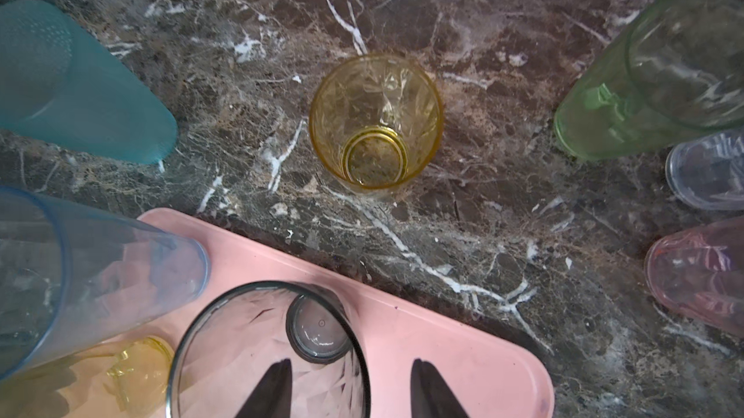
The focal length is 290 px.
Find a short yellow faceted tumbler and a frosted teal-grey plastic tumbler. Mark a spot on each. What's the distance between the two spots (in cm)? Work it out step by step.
Short yellow faceted tumbler: pixel (365, 141), depth ≈ 27.5 cm
Frosted teal-grey plastic tumbler: pixel (44, 83), depth ≈ 17.6 cm
Difference across the image ≈ 19.9 cm
Depth difference = 27.5 - 17.6 = 9.9 cm
Total distance = √(difference across the image² + depth difference²) = √(19.9² + 9.9²) = 22.2 cm
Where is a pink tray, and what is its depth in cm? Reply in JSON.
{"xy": [498, 380], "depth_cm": 23.7}
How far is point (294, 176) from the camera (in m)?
0.277
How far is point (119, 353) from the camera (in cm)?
22.1
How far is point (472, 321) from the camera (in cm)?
24.7
